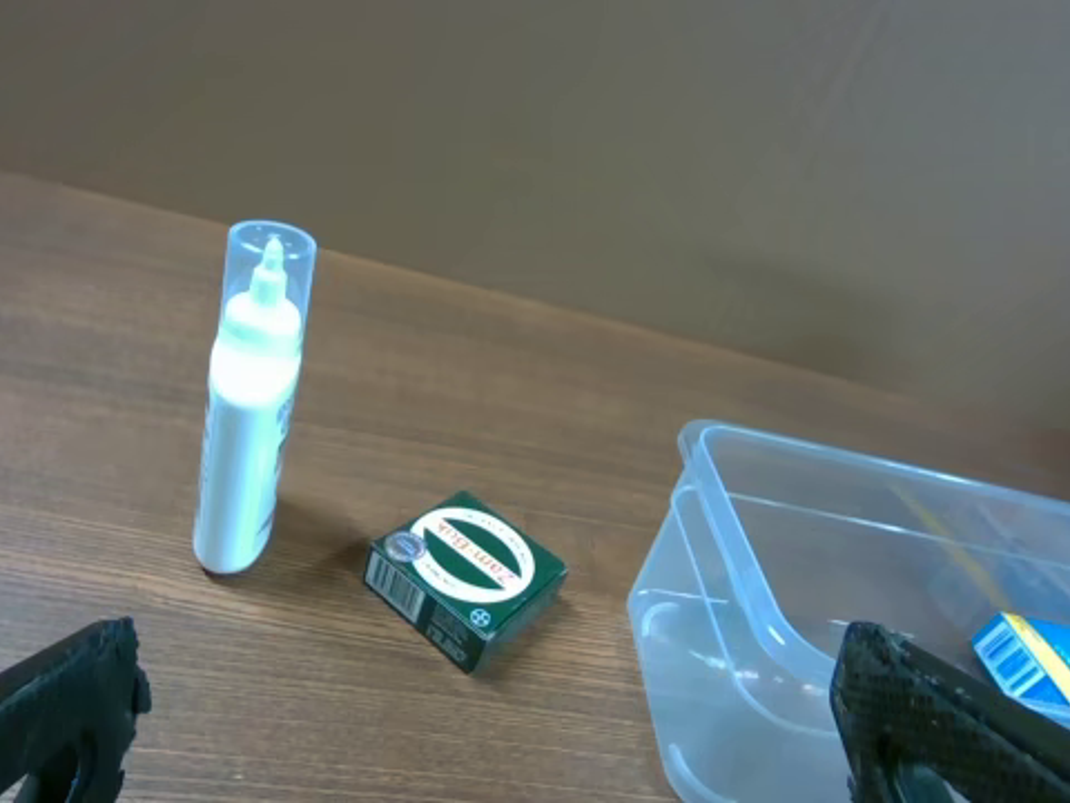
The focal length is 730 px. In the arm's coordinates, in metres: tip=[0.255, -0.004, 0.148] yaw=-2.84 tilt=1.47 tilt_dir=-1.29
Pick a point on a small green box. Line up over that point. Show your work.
Small green box: pixel (462, 576)
Where the gripper would land: below the picture
Gap right in the picture ≈ 0.026 m
Gap up in the picture ≈ 0.152 m
Picture right, in the arm's axes = (cos(yaw), sin(yaw)) = (cos(-2.84), sin(-2.84)) = (-0.955, -0.297)
Picture up, in the arm's axes = (-sin(yaw), cos(yaw)) = (0.297, -0.955)
Move = gap right × picture right + gap up × picture up = 0.026 × (-0.955, -0.297) + 0.152 × (0.297, -0.955) = (0.020, -0.153) m
New position = tip + move = (0.255, -0.004) + (0.020, -0.153) = (0.275, -0.157) m
Distance to move = √(0.020² + (-0.153)²) = 0.154 m
Lined up before the move (within 0.02 m)? 0.154 ≥ 0.02, so no
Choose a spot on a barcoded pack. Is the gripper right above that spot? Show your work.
Barcoded pack: pixel (1057, 665)
Where the gripper would land: below the picture
Gap right in the picture ≈ 0.316 m
Gap up in the picture ≈ 0.162 m
Picture right, in the arm's axes = (cos(yaw), sin(yaw)) = (cos(-2.84), sin(-2.84)) = (-0.955, -0.297)
Picture up, in the arm's axes = (-sin(yaw), cos(yaw)) = (0.297, -0.955)
Move = gap right × picture right + gap up × picture up = 0.316 × (-0.955, -0.297) + 0.162 × (0.297, -0.955) = (-0.254, -0.249) m
New position = tip + move = (0.255, -0.004) + (-0.254, -0.249) = (0.001, -0.253) m
Distance to move = √((-0.254)² + (-0.249)²) = 0.356 m
Lined up (within 0.02 m)? 0.356 ≥ 0.02, so no
